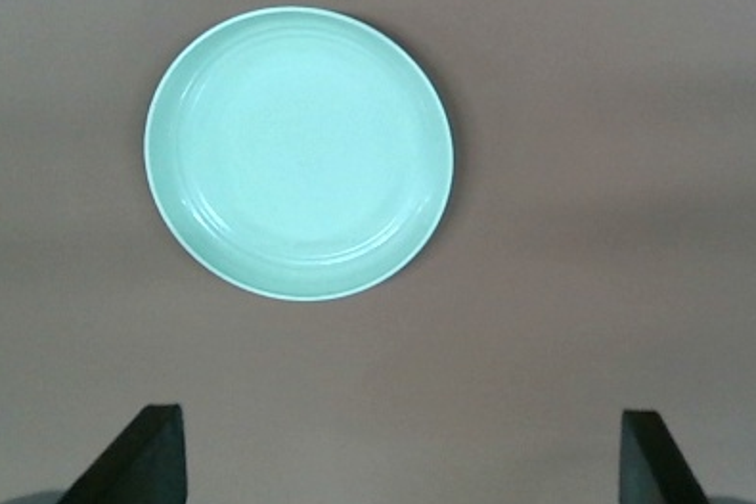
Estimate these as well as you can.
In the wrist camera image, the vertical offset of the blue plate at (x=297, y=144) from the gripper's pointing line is 2.8 cm up.
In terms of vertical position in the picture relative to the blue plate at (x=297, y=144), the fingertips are further down.
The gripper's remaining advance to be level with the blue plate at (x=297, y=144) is 34.2 cm.
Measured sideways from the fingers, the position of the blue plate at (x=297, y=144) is 9.4 cm left.
